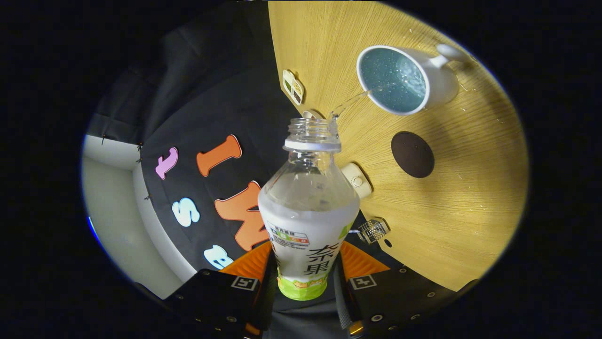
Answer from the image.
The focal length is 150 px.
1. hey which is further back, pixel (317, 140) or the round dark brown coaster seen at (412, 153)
The round dark brown coaster seen at (412, 153).
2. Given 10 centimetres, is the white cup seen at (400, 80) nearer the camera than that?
No.
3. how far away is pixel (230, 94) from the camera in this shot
73.4 centimetres.
